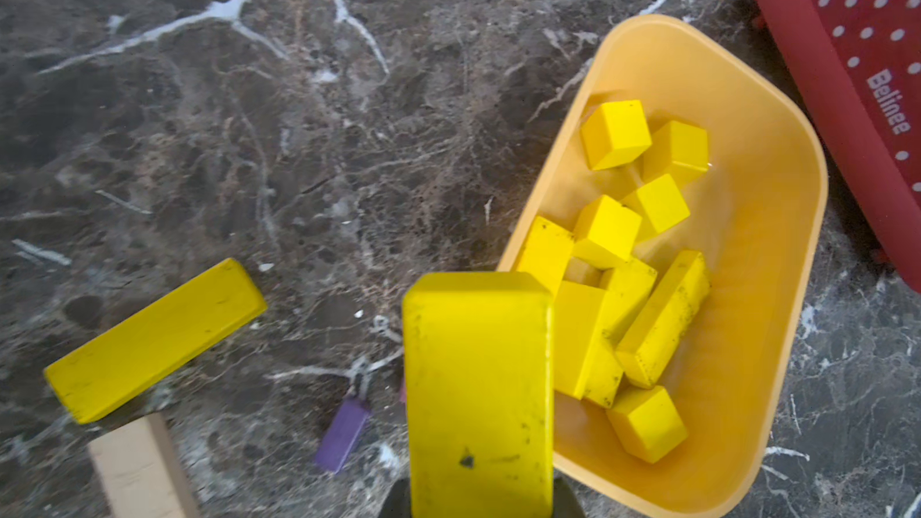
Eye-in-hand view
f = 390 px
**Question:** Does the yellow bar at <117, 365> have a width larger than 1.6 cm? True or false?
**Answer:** true

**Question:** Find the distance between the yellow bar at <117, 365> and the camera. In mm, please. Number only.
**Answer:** 185

